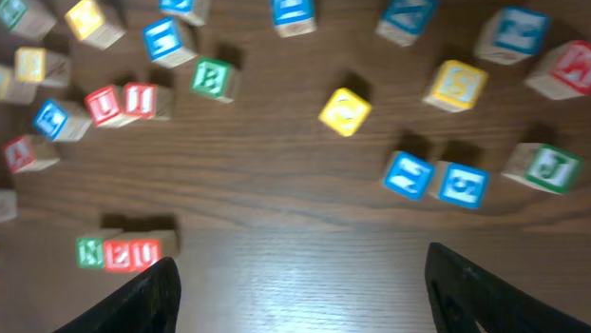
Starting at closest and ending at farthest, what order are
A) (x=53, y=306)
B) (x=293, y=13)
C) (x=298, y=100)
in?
(x=293, y=13) → (x=298, y=100) → (x=53, y=306)

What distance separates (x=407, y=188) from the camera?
0.245 meters

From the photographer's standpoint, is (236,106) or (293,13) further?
(236,106)

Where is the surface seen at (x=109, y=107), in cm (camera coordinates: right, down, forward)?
(-17.3, -5.5, 28.3)

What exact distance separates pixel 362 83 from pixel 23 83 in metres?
0.344

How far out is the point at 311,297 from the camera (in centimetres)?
29.7

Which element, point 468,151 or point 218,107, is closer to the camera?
point 468,151

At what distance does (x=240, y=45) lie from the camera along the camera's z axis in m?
0.289

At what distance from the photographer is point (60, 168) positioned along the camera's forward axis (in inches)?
13.05

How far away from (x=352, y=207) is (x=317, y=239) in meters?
0.045

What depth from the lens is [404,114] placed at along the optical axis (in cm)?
27.0

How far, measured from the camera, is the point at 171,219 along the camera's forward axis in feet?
1.032

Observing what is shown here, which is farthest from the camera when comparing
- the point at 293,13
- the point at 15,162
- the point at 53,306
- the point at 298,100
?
the point at 53,306

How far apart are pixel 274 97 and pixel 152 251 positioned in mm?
184

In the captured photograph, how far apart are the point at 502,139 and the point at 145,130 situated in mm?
331

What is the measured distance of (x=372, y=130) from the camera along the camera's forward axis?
27.6cm

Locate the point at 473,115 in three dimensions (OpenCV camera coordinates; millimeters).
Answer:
(151, -43, 261)

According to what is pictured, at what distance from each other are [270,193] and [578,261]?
26.7cm

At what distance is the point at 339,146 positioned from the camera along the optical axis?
0.282 metres

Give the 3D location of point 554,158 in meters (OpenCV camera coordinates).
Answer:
(0.190, -0.006, 0.226)

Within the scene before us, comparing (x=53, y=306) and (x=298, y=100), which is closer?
(x=298, y=100)

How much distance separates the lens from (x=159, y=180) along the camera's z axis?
31.3 cm

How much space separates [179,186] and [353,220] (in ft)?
0.576
